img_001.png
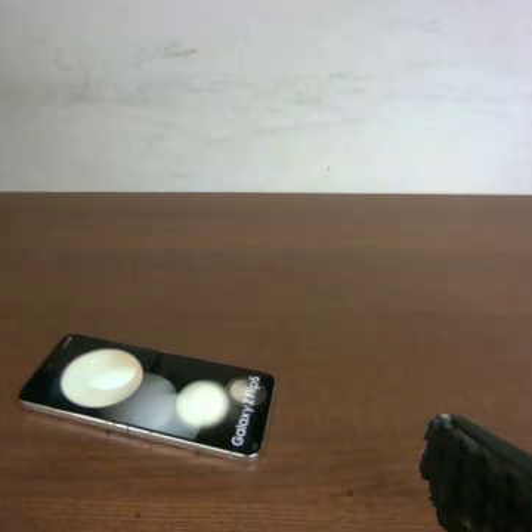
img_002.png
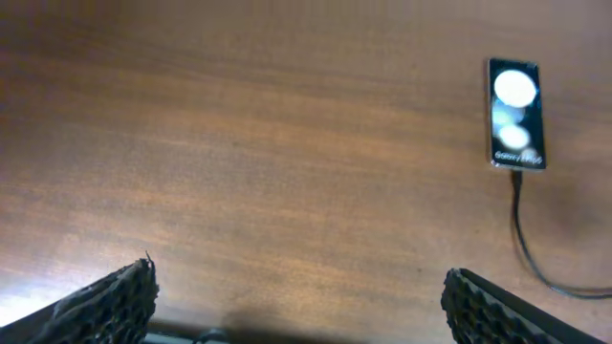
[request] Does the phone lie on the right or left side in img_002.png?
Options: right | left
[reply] right
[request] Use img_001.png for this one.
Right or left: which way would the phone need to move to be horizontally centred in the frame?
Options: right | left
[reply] right
